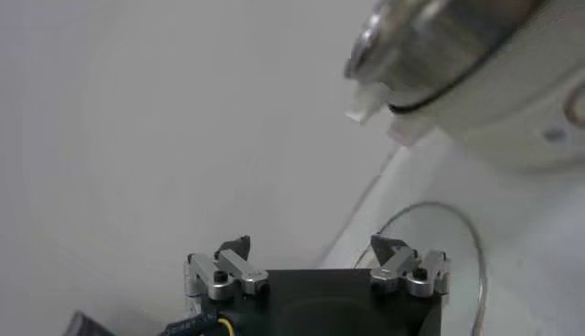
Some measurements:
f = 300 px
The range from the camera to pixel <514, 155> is 299 mm.
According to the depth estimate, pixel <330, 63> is 636 mm from the camera.
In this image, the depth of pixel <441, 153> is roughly 501 mm.
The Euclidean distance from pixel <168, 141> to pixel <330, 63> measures 396 mm.
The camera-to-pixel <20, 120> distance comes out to 665 mm.
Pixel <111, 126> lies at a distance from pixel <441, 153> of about 682 mm.
